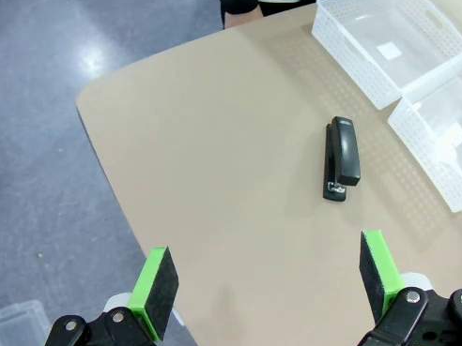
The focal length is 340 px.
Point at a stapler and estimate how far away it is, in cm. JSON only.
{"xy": [343, 157], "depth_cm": 42.7}
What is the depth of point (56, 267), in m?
1.14
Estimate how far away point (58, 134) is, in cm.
139.8
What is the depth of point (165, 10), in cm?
183.6
